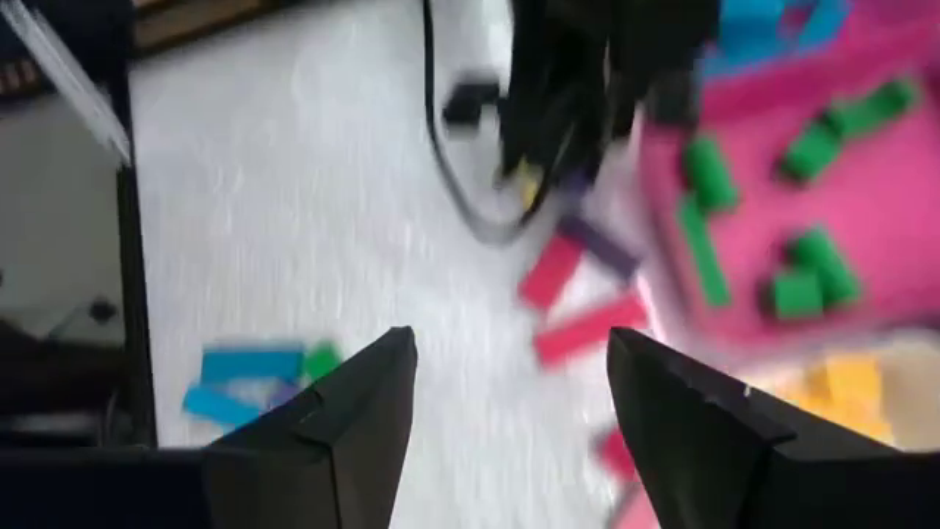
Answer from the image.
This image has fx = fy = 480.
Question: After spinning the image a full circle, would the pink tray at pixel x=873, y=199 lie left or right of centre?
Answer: right

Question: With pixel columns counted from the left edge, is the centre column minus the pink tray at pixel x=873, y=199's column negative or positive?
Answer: negative

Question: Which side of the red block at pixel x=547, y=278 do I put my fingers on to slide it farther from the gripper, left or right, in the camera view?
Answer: left

